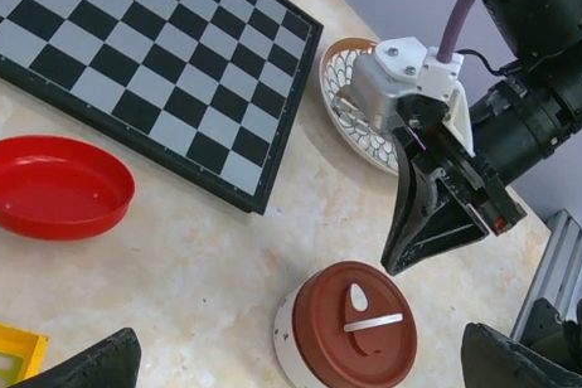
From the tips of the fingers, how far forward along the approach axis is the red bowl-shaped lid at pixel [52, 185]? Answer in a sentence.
In the gripper's forward direction, the gap from the tips to the red bowl-shaped lid at pixel [52, 185] measures 24.0 centimeters.
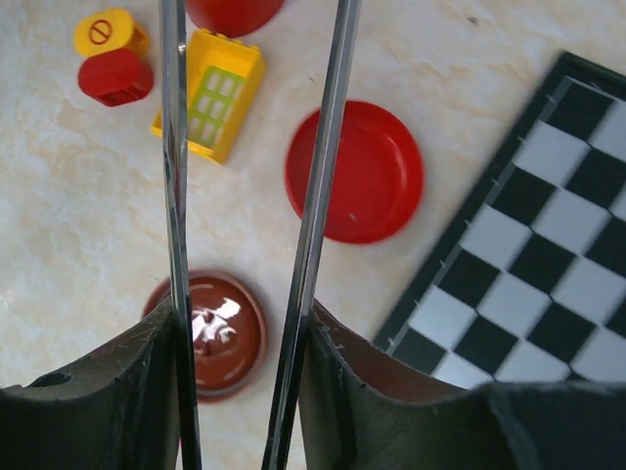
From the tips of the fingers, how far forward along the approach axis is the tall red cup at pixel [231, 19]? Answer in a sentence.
In the gripper's forward direction, the gap from the tips to the tall red cup at pixel [231, 19] measures 29.5 centimeters.
